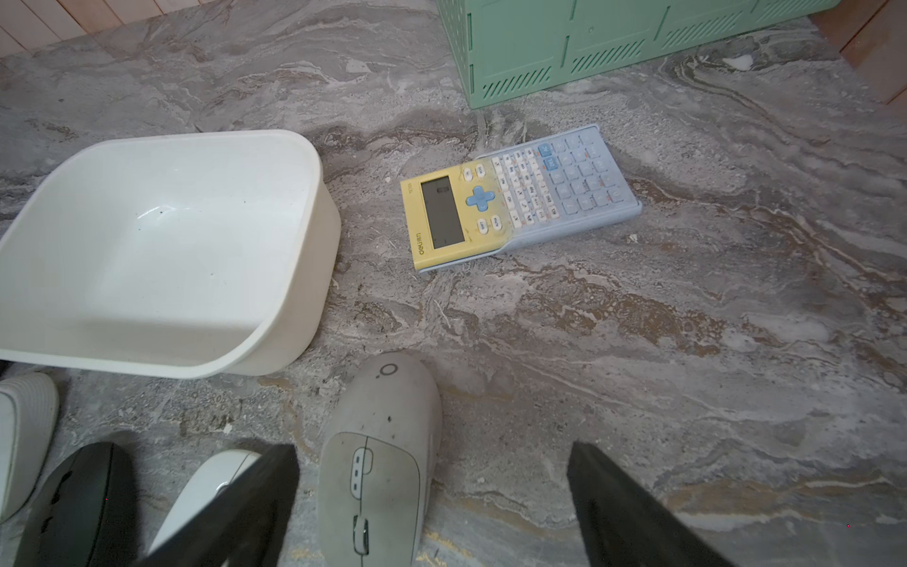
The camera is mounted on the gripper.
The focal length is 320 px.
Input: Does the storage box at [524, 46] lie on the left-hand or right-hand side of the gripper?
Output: Right
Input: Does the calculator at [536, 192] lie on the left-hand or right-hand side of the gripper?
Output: Right
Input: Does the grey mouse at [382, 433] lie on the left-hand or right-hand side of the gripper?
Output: Left
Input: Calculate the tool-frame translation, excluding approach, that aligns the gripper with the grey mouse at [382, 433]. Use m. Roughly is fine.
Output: Left 0.03 m, down 0.06 m
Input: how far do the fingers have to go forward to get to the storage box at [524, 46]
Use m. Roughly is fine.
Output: 0.25 m
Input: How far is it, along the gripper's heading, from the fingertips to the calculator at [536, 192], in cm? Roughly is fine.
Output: 18 cm
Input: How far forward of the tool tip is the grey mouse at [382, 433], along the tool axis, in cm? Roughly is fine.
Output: 5 cm
